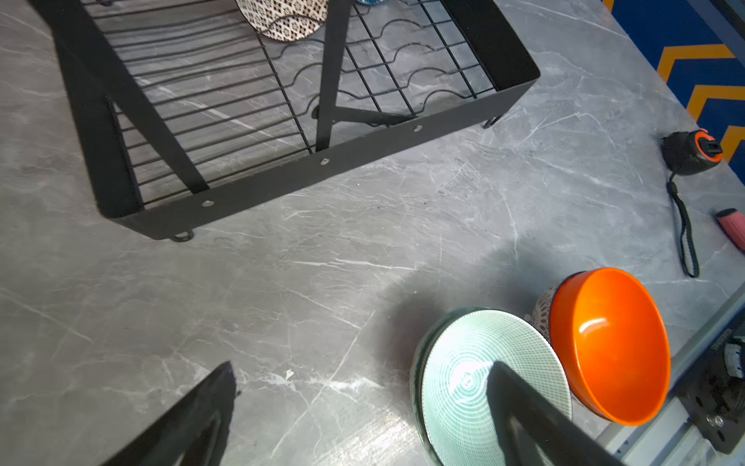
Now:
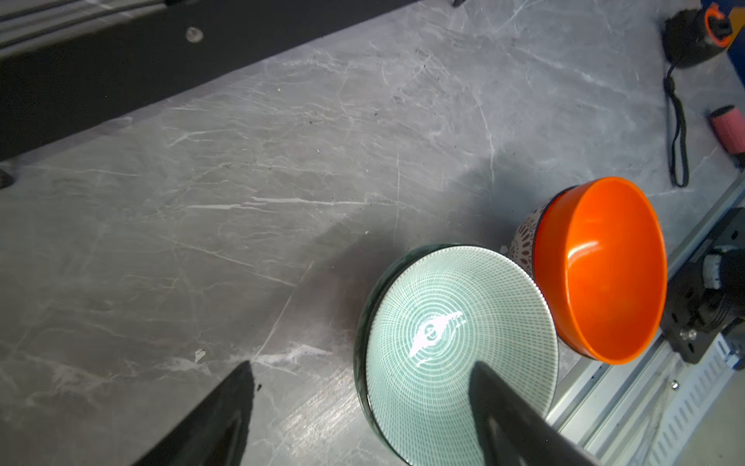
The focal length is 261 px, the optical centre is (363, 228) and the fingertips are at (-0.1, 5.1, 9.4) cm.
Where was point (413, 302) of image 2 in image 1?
[453, 352]
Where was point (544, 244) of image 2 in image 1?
[558, 316]
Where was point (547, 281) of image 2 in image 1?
[561, 346]
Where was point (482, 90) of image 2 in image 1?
[506, 188]
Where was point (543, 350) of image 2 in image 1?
[559, 401]
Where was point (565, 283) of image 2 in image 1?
[575, 349]
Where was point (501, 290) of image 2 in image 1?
[524, 348]
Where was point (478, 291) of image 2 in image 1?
[505, 348]
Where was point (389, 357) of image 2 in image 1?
[434, 396]
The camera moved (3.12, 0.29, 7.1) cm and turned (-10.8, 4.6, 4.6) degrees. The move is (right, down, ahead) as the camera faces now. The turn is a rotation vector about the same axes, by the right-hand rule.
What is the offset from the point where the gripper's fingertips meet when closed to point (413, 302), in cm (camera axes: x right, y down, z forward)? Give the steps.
Same point in image 1: (453, 352)
Lens distortion: small
Without the rotation = (453, 352) rotated by (10.8, -4.6, -4.6) degrees = (432, 288)
Parallax in x = 432 - 413 = 19 px
Pixels from centre = 432 - 363 = 69 px
Depth = (focal length * move right - pixels from centre * move ahead) / parallax = (261 * 3.12 - 69 * 7.1) / 19 = (814.32 - 489.9) / 19 = 324.42 / 19 = 17.1 cm
Right of the camera: about 3.3 cm
Down from the camera: about 4.6 cm
From the fingertips = (right, down, depth) - fingertips = (3.3, 4.6, 17.1) - (-0.1, 5.1, 9.4) = (3.4, -0.5, 7.7) cm
Is that point where the fingertips would close? no
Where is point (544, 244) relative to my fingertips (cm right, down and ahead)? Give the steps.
Same point in image 1: (558, 316)
Lens distortion: small
Without the rotation = (558, 316) rotated by (10.8, -4.6, -4.6) degrees = (525, 247)
Parallax in x = 525 - 544 = -19 px
Pixels from centre = 525 - 363 = 162 px
Depth = (focal length * move right - pixels from centre * move ahead) / parallax = (261 * 3.12 - 162 * 7.1) / (-19) = (814.32 - 1150.2) / (-19) = -335.88 / (-19) = 17.7 cm
Right of the camera = (x - centre x) * depth / focal length = (544 - 363) * 17.7 / 261 = 12.3 cm
Down from the camera = (y - centre y) * depth / focal length = (244 - 228) * 17.7 / 261 = 1.1 cm
From the fingertips = (right, down, depth) - fingertips = (12.3, 1.1, 17.7) - (-0.1, 5.1, 9.4) = (12.4, -4.0, 8.3) cm
Is that point where the fingertips would close? no
